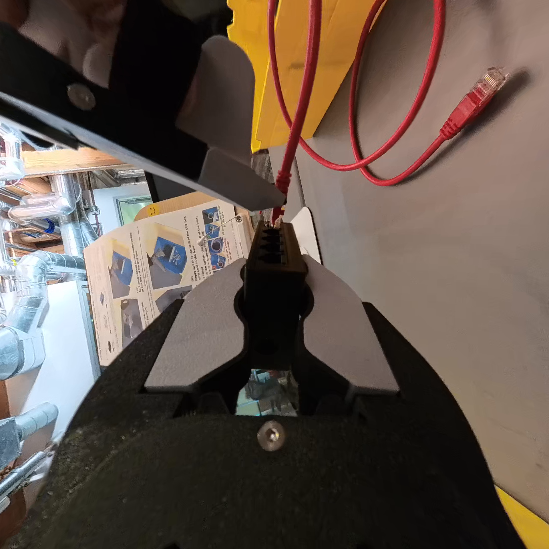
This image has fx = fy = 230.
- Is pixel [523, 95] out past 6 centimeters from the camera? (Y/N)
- Y
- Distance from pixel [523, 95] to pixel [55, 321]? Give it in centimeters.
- It's about 330.8 centimeters.
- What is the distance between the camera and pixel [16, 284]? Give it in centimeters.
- 213.8 centimeters, roughly.
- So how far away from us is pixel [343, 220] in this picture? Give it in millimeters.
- Around 338 millimeters.
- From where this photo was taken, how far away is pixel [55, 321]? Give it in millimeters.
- Close to 2354 millimeters.
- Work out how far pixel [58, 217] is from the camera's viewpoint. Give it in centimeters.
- About 298.3 centimeters from the camera.
